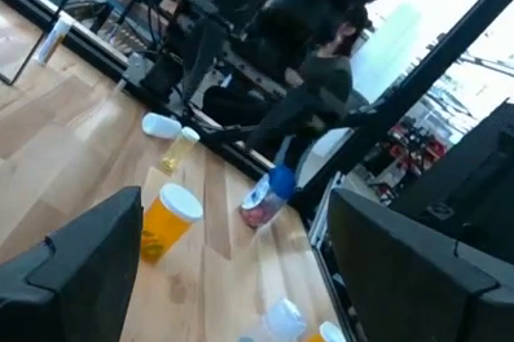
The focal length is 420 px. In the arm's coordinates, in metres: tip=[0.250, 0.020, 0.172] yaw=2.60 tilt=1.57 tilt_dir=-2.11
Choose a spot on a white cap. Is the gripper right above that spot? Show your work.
White cap: pixel (181, 204)
Spot straight below the gripper: below the picture
Offset right in the picture ~ 0.054 m
Offset up in the picture ~ 0.247 m
Picture right, in the arm's axes = (cos(yaw), sin(yaw)) = (cos(2.60), sin(2.60)) = (-0.857, 0.516)
Picture up, in the arm's axes = (-sin(yaw), cos(yaw)) = (-0.516, -0.857)
Move = offset right * picture right + offset up * picture up = 0.054 * (-0.857, 0.516) + 0.247 * (-0.516, -0.857) = (-0.174, -0.184) m
Goal = tip + move = (0.250, 0.020) + (-0.174, -0.184) = (0.076, -0.164) m
Distance to move = sqrt((-0.174)**2 + (-0.184)**2) = 0.253 m
Lined up (within 0.02 m)? 0.253 >= 0.02, so no
